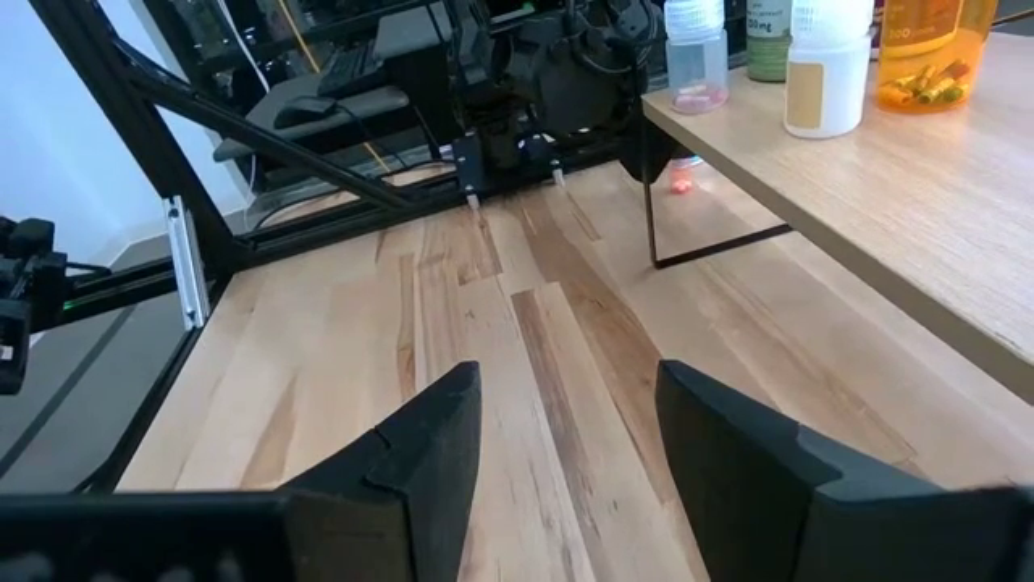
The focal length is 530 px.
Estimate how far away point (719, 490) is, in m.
0.08
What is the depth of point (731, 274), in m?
0.42
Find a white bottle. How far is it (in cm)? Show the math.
Pixel: (828, 62)
Endpoints: (787, 65), (866, 71)
Span in pixels = √((866 - 787)² + (71 - 65)²) = 79 px
Real span ≈ 3.4 cm
Depth = focal length · real span / span in pixels = 530 · 3.4 / 79 = 22.8 cm
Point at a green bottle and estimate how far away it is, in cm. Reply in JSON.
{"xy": [766, 29], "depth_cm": 29.9}
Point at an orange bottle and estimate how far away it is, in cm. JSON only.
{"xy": [934, 29], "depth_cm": 23.4}
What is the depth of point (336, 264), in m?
0.60
